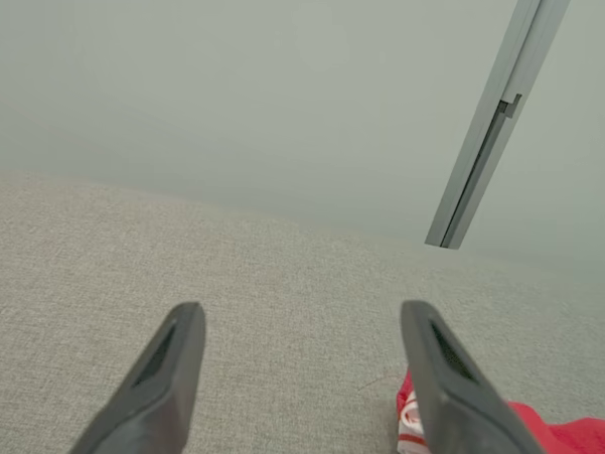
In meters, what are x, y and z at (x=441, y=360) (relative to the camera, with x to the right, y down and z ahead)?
(0.023, 0.023, 0.083)

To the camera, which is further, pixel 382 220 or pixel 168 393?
pixel 382 220

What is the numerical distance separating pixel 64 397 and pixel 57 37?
557 mm

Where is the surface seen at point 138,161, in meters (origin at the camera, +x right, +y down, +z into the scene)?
(-0.234, -0.092, 0.719)

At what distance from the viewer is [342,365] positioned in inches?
11.34

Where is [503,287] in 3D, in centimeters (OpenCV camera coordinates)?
(17.6, 5.3, 43.1)

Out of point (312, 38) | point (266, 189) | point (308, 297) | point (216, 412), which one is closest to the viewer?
point (216, 412)

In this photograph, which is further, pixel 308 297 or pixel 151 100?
pixel 151 100

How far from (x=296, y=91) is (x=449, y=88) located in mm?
211

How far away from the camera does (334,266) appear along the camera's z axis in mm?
401

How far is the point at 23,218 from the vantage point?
380mm

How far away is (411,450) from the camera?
23.0 cm

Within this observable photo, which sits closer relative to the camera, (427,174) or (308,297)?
(308,297)

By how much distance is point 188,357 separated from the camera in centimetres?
8.9

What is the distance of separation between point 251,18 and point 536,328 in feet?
1.634

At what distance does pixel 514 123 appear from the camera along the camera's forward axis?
0.723 meters

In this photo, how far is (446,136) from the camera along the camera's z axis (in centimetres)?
72.2

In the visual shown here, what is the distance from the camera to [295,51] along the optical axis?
66.3cm

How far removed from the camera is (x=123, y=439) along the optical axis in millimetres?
70

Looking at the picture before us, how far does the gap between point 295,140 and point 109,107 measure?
256 millimetres

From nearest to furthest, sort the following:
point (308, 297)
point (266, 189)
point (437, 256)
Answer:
point (308, 297), point (437, 256), point (266, 189)

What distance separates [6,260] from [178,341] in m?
0.288
